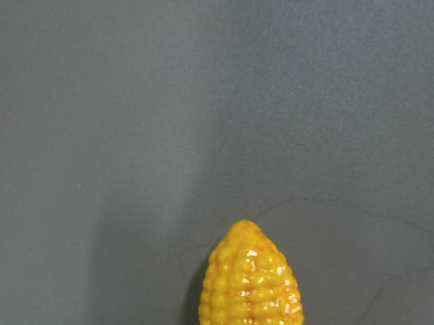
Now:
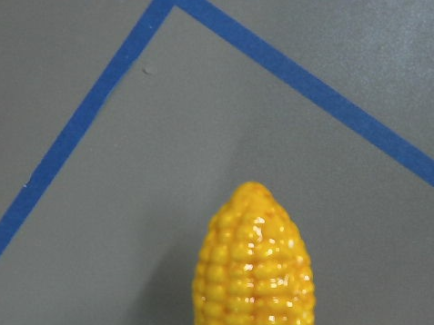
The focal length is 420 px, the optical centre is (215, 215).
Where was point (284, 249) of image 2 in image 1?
moved
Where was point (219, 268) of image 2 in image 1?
moved
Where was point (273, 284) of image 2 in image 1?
moved
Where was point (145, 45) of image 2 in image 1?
out of view
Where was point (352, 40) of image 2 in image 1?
out of view
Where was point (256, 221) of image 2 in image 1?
moved
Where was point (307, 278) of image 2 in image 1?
moved
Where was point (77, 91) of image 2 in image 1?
out of view
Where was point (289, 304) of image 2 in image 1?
moved
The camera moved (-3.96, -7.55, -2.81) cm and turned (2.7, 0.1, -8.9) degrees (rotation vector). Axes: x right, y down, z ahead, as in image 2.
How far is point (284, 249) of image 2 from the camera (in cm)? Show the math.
In image 1: it moved, so can't triangulate
Depth ≈ 12.9 cm
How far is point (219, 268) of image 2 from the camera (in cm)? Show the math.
In image 1: it moved, so can't triangulate
Depth ≈ 12.9 cm
